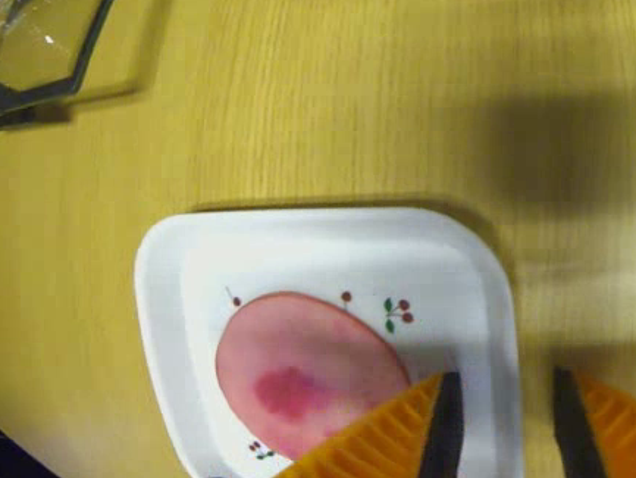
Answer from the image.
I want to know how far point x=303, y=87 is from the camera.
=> 186 mm
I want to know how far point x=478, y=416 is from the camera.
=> 160 mm
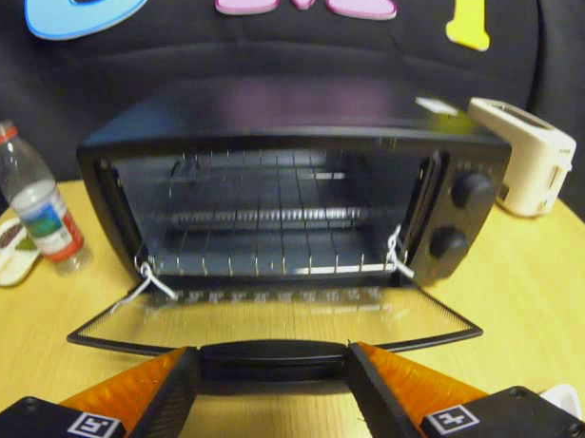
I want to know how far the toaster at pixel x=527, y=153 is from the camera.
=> 368 mm
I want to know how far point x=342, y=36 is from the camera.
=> 502 mm
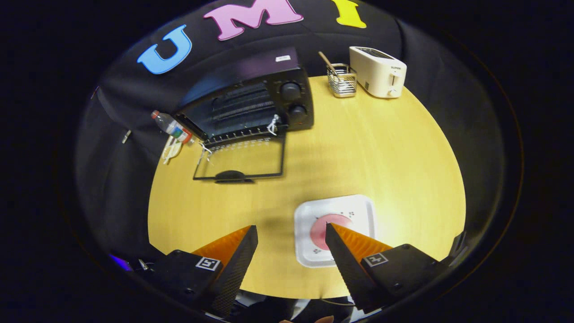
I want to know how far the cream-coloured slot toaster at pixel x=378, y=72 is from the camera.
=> 255 mm
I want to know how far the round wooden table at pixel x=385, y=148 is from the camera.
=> 292 mm
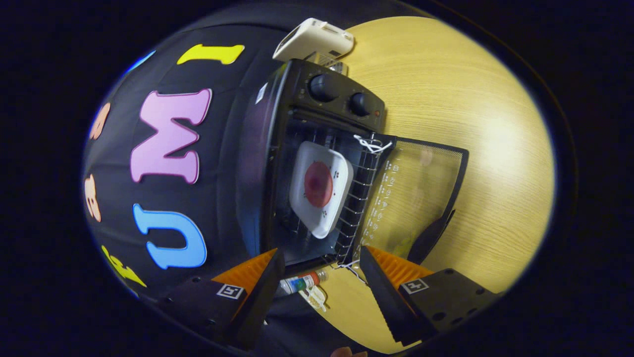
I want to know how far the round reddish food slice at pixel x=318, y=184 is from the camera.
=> 266 mm
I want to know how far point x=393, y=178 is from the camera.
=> 252 mm
